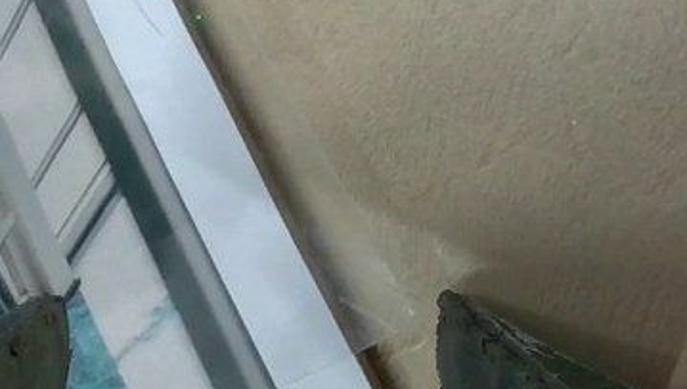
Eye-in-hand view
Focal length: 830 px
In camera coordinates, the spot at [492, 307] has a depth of 154 millimeters.
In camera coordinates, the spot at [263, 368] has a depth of 197 millimeters.
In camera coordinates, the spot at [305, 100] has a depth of 168 millimeters.
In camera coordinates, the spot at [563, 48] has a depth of 134 millimeters.
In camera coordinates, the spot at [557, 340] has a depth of 149 millimeters.
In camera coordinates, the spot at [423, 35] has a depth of 148 millimeters.
